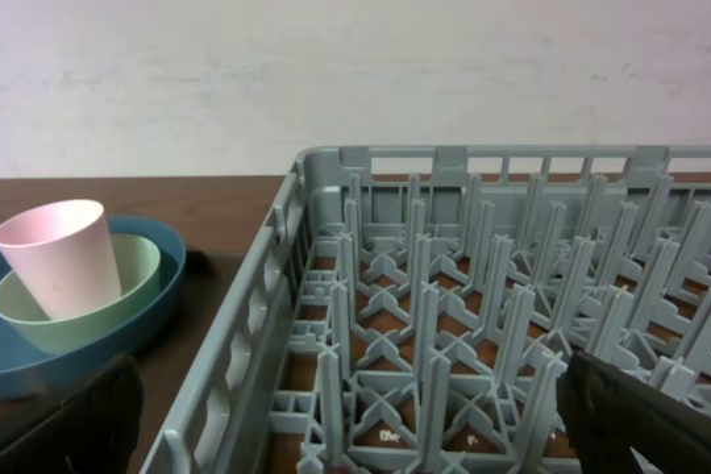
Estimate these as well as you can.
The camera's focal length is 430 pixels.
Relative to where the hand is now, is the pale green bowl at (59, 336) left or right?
Left.

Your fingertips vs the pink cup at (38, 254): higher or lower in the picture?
The fingertips are lower in the picture.

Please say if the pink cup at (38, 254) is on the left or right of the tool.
Left.

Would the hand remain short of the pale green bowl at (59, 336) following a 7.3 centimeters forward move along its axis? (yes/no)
yes

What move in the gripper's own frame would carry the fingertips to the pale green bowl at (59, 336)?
Shift 19.6 centimeters to the left, 11.3 centimeters down and 16.2 centimeters forward.

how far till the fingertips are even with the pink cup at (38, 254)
It's 18.6 centimeters.

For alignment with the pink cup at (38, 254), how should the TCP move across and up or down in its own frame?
The alignment correction needed for the pink cup at (38, 254) in the end effector's frame is 21.1 centimeters to the left and 6.2 centimeters down.

